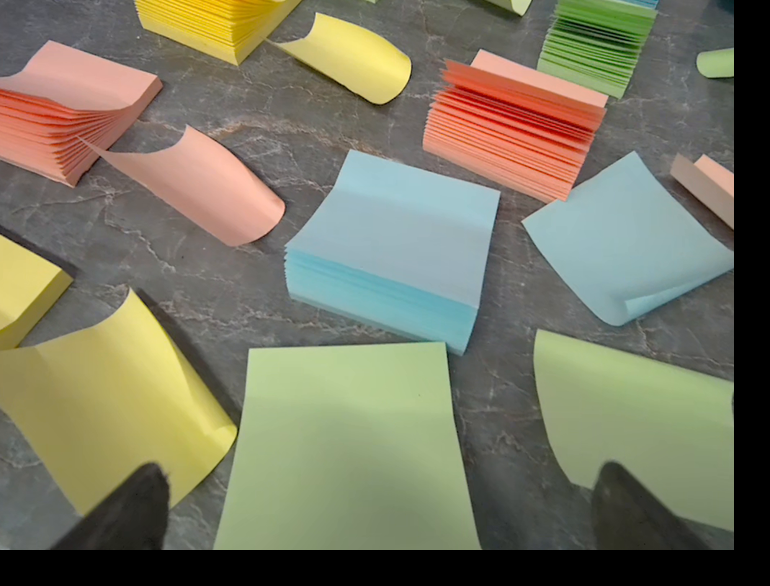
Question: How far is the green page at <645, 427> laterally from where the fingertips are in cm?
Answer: right by 9.8 centimetres

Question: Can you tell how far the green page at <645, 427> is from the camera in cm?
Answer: 17.8 centimetres

